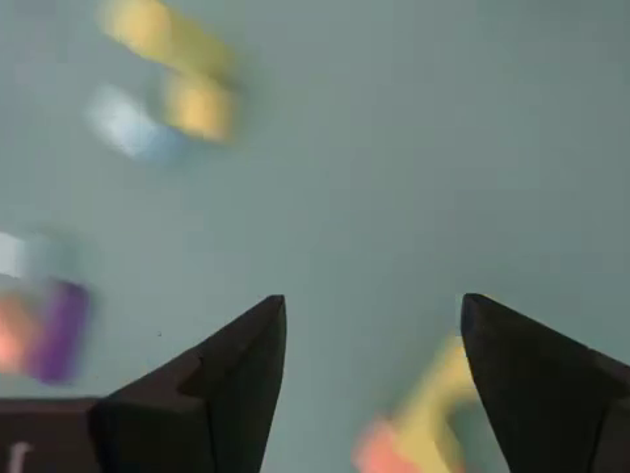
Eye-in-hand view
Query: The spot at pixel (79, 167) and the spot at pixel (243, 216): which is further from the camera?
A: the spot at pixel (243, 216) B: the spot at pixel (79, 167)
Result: B
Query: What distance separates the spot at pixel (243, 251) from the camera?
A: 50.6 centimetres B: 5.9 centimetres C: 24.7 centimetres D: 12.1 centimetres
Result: C
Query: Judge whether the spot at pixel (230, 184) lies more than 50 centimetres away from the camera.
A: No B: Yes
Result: A
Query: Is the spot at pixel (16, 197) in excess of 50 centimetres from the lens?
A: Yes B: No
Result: B
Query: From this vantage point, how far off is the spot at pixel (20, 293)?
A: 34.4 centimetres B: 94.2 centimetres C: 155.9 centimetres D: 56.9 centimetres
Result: A
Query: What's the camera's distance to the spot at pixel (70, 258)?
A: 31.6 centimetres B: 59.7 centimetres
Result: A
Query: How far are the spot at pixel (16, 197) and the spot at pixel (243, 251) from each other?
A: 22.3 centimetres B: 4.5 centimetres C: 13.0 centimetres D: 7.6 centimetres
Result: A
